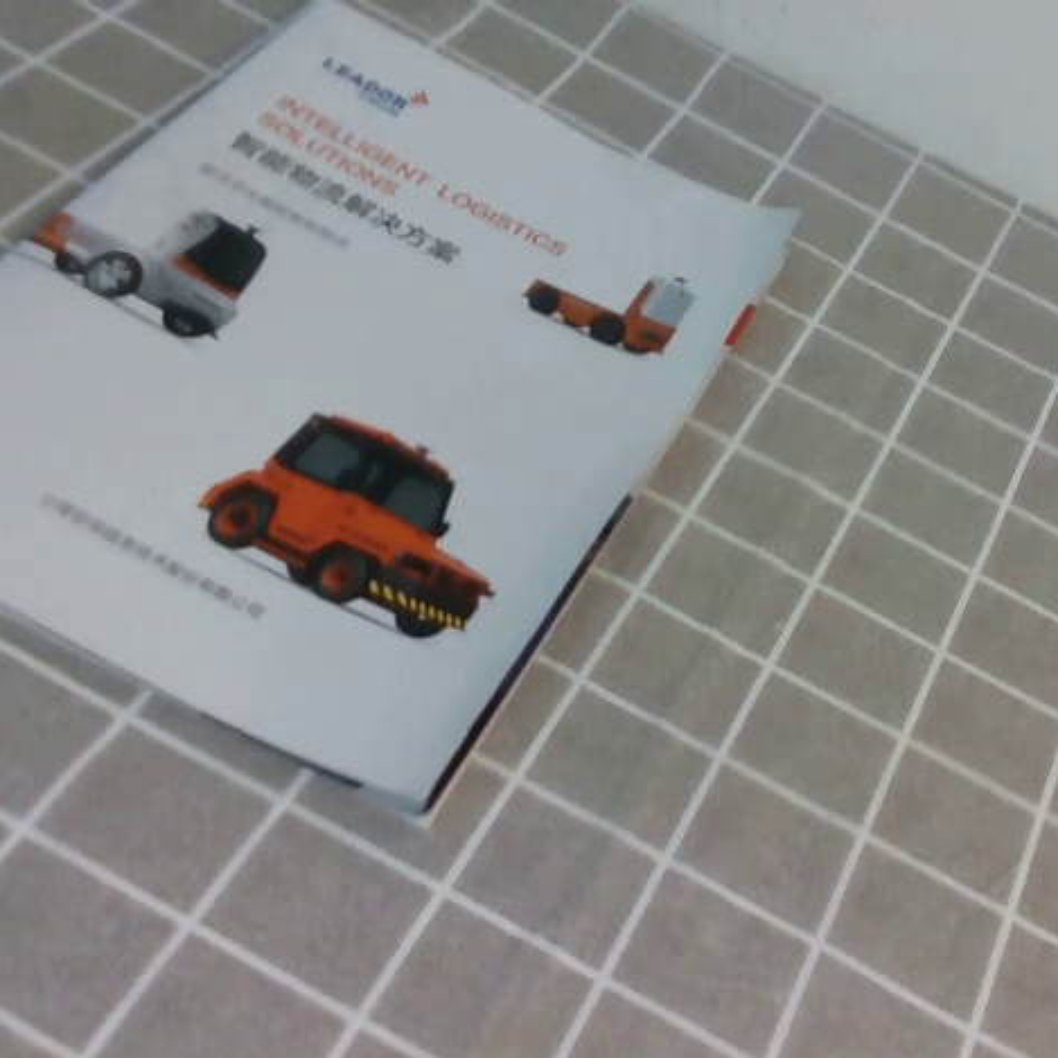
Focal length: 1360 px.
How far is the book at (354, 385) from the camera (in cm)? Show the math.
Actual span ~ 20.2 cm
Edges: (46, 221), (611, 523)
Span in pixels = sqrt((611 - 46)**2 + (523 - 221)**2) = 641 px
Distance from the camera = focal length * actual span / span in pixels = 1360 * 20.2 / 641 = 42.9 cm
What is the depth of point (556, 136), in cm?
53.7
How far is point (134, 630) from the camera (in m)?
0.373
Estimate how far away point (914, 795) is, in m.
0.423
